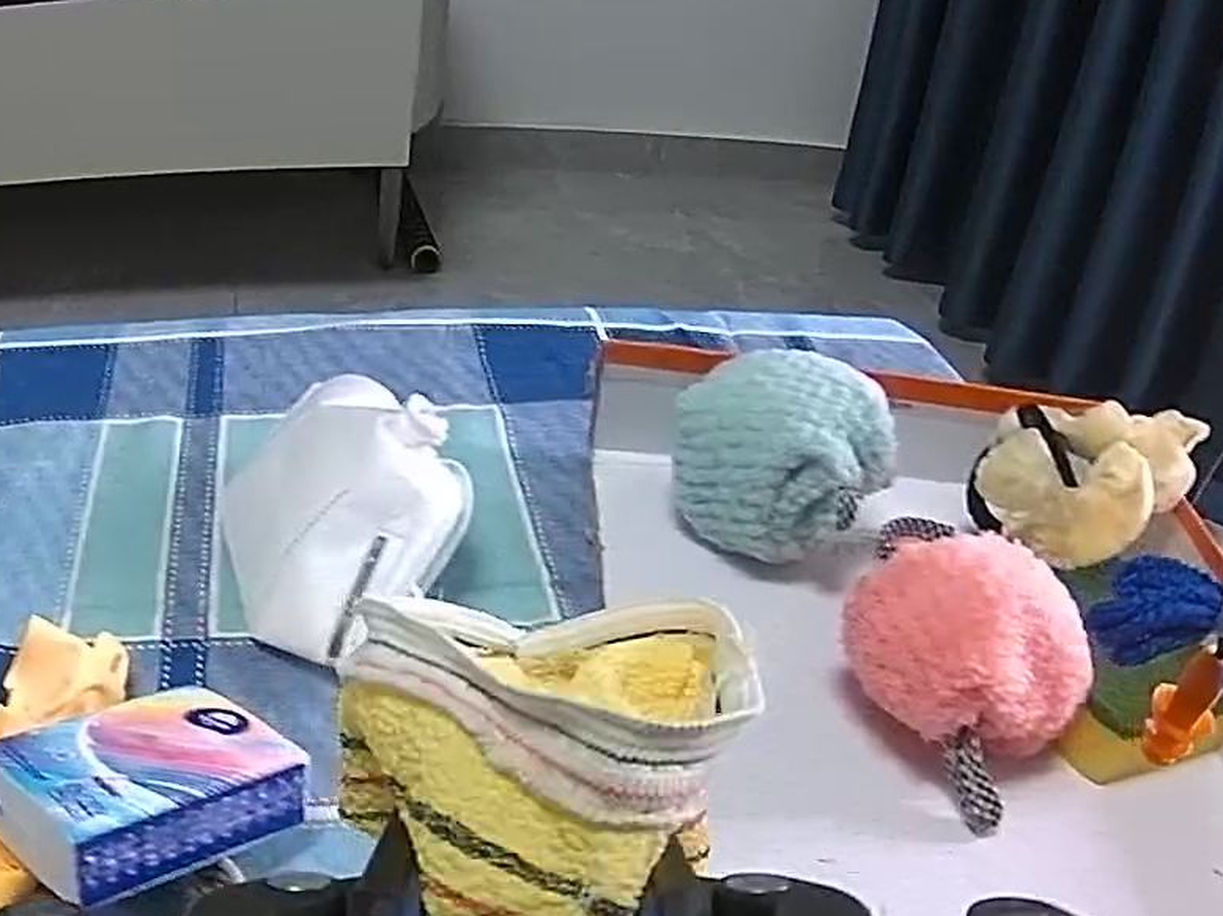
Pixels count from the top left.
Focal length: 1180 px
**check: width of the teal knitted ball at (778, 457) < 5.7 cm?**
no

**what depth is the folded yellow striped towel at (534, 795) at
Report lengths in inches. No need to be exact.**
5

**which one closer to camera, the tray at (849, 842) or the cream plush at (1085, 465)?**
tray

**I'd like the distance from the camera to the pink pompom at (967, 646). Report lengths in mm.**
317

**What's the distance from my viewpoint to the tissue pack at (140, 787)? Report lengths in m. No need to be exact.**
0.26

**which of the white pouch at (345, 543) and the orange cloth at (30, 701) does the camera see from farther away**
white pouch

